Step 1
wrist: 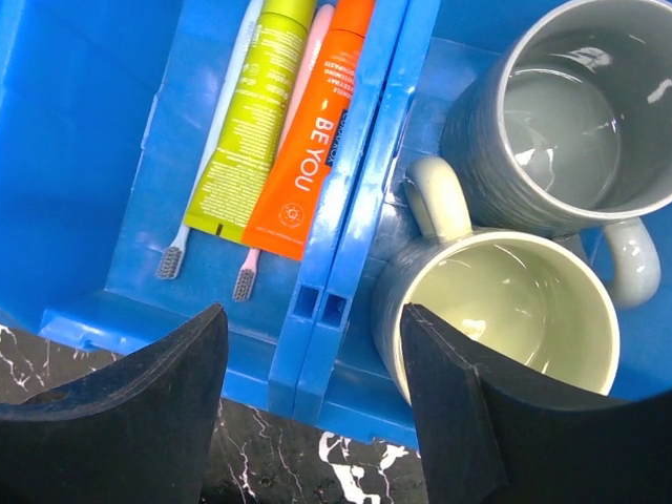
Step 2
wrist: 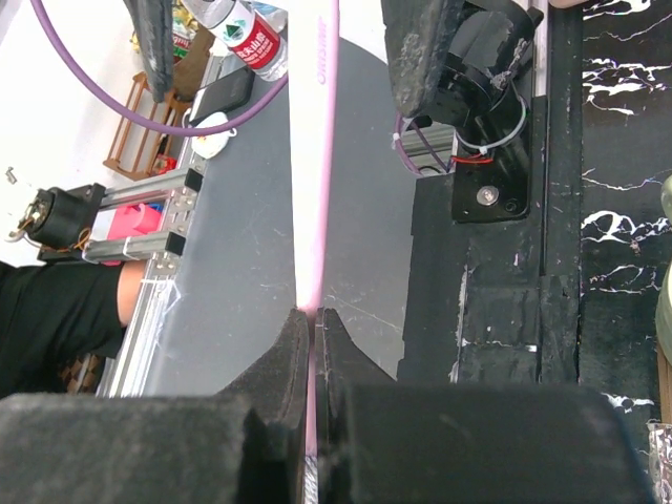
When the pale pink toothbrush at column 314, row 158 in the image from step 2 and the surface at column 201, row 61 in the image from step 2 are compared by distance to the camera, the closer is the pale pink toothbrush at column 314, row 158 in the image from step 2.
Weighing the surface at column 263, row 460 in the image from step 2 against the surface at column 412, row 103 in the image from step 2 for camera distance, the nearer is the surface at column 263, row 460 in the image from step 2.
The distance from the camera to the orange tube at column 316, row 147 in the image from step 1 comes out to 0.253m.
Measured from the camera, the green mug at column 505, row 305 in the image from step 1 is 0.226m away.
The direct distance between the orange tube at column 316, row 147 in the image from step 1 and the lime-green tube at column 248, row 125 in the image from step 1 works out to 0.041m.
